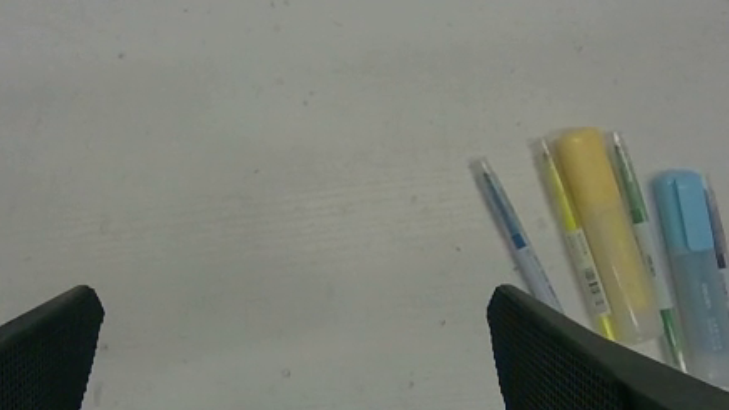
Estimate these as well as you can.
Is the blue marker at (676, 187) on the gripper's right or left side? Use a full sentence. Horizontally, the blue marker at (676, 187) is offset from the gripper to the right.
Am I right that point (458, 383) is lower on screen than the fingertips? Yes.
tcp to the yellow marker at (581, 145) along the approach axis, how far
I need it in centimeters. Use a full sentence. The approach-axis offset between the TCP and the yellow marker at (581, 145) is 18.0 cm.
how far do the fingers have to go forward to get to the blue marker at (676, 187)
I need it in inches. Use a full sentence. Only counting the approach direction, the blue marker at (676, 187) is forward of the fingertip plane by 6.6 in.
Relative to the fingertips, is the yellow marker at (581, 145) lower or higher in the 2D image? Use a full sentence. In the 2D image, the yellow marker at (581, 145) appears higher than the fingertips.
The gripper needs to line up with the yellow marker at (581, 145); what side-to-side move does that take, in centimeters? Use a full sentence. The sideways correction needed to align the end effector with the yellow marker at (581, 145) is 14.7 cm to the right.
